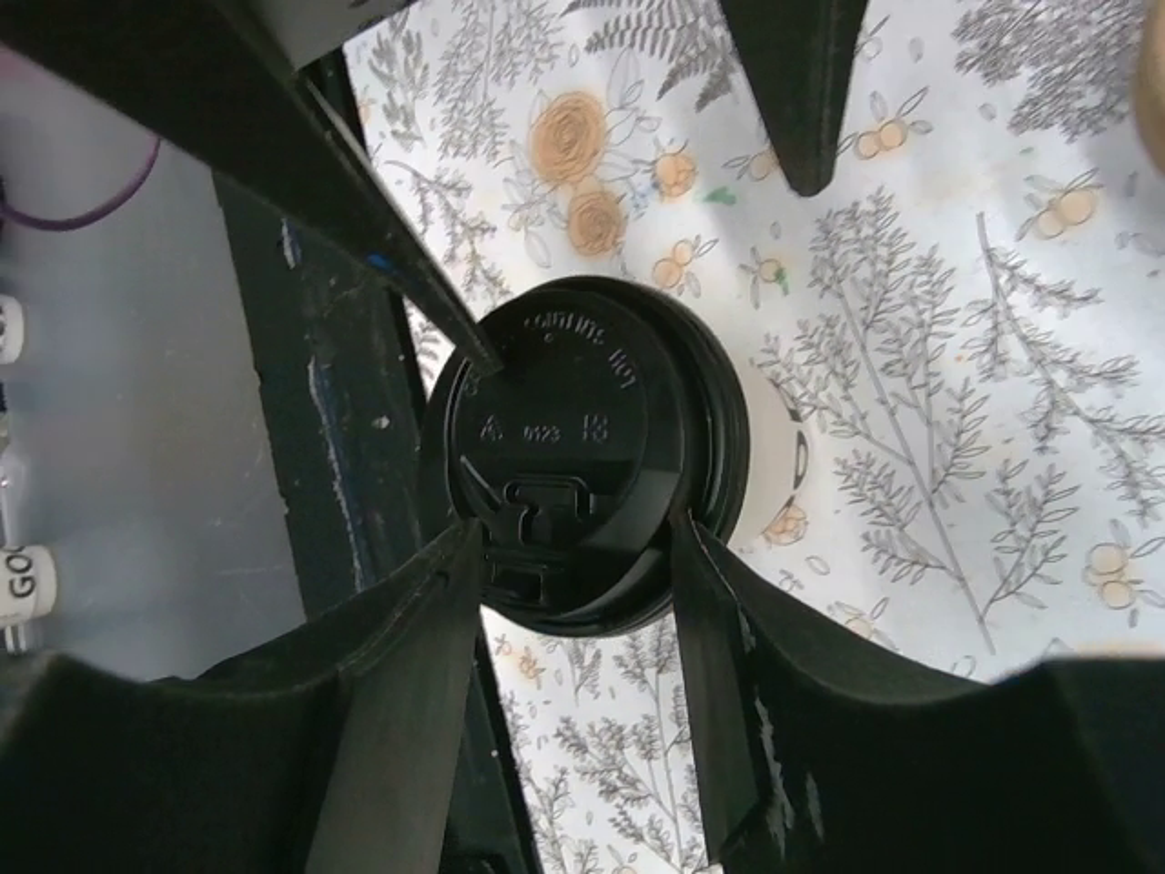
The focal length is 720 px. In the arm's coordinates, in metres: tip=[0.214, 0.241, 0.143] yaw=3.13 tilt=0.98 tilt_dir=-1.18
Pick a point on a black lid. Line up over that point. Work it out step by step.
Black lid: at (608, 426)
Spot straight below the gripper: (606, 530)
Gap right in the image ≈ 0.000 m
Gap up in the image ≈ 0.024 m
Image right, in the arm's axes = (cos(yaw), sin(yaw)) = (cos(3.13), sin(3.13)) = (-1.000, 0.012)
Image up, in the arm's axes = (-sin(yaw), cos(yaw)) = (-0.012, -1.000)
Move = gap right × image right + gap up × image up = 0.000 × (-1.000, 0.012) + 0.024 × (-0.012, -1.000) = (0.000, -0.024) m
New position = tip + move = (0.214, 0.241) + (0.000, -0.024) = (0.214, 0.217) m
Length of the move = √(0.000² + (-0.024)²) = 0.024 m
Lined up before the move (within 0.02 m)? 0.024 ≥ 0.02, so no
